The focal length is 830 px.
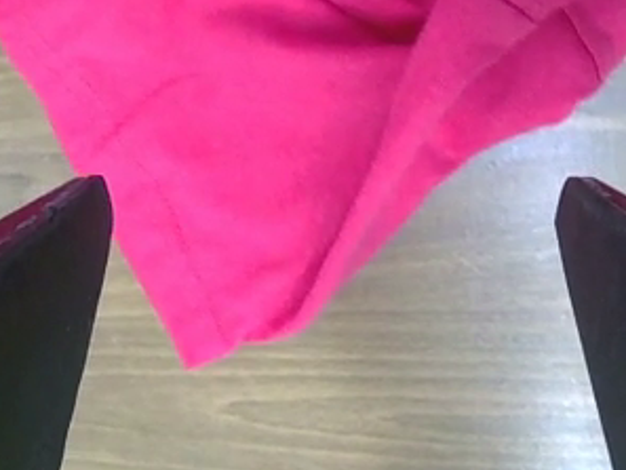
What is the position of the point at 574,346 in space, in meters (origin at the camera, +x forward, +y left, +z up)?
(0.266, -0.084, -0.035)

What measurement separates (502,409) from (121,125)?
16.3 cm

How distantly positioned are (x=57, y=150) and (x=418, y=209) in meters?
0.14

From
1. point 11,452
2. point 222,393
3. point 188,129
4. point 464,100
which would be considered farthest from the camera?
point 222,393

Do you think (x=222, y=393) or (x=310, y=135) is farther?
(x=222, y=393)

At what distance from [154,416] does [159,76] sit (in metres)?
0.16

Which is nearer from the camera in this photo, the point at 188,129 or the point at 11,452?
the point at 11,452

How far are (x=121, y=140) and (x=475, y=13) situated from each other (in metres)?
0.13

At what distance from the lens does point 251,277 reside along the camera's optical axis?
29.0 centimetres

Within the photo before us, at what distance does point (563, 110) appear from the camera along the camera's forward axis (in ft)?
0.72

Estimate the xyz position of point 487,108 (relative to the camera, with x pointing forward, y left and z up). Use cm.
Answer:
(22.3, -4.8, 3.6)

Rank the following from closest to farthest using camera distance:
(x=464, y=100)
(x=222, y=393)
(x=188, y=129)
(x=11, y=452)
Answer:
(x=11, y=452), (x=464, y=100), (x=188, y=129), (x=222, y=393)

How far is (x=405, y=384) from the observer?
0.972ft

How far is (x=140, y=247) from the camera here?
300 mm

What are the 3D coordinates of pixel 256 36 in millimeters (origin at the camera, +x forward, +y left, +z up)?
(237, 17, 60)

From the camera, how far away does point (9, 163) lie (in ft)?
1.03

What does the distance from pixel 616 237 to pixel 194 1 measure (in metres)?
0.15

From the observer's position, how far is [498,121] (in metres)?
0.22

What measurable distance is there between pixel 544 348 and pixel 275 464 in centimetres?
12.7

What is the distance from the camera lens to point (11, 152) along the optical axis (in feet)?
1.02

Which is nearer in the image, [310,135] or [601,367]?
[601,367]

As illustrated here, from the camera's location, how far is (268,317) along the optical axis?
0.965 feet

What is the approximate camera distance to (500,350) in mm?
276
